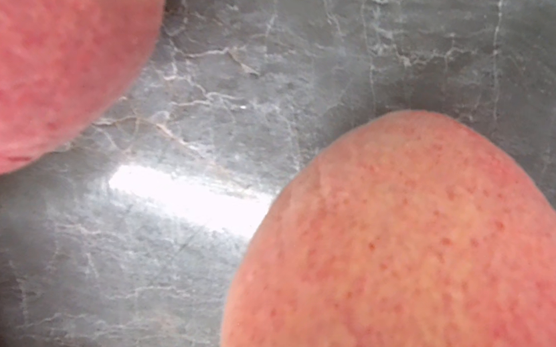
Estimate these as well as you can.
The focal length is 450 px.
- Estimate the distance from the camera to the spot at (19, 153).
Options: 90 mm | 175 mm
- 90 mm
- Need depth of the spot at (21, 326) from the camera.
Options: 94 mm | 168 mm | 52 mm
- 168 mm
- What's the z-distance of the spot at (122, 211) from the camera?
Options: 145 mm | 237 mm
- 145 mm
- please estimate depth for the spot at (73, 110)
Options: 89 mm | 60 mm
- 89 mm
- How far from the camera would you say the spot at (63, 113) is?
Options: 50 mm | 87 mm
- 87 mm
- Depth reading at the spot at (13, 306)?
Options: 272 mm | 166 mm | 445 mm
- 166 mm
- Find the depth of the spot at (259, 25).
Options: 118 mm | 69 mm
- 118 mm
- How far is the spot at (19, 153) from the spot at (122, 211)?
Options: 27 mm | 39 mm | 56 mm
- 56 mm
